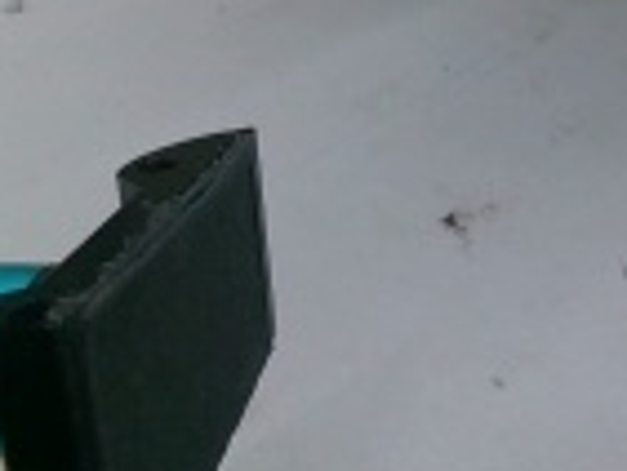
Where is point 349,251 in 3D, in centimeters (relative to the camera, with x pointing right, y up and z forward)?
(0.8, -0.3, 21.2)

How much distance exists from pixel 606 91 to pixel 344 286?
0.309 feet

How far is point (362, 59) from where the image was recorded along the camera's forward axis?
265 millimetres

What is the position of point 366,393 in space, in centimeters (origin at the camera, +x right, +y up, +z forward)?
(1.1, -2.9, 18.4)

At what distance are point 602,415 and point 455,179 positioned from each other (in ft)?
0.236

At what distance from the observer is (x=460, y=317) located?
0.640 ft

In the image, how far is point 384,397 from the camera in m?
0.183

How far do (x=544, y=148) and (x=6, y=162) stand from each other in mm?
126

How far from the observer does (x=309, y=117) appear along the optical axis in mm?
248

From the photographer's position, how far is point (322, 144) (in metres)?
0.240

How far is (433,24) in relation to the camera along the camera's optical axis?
27.5 cm

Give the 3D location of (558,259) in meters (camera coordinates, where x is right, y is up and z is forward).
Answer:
(0.053, -0.005, 0.203)

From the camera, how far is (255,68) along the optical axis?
0.266 meters

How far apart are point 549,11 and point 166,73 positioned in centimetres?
11.0

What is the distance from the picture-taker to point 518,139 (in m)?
0.233

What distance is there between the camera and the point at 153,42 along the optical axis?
0.917 ft

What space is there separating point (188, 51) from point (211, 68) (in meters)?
0.011
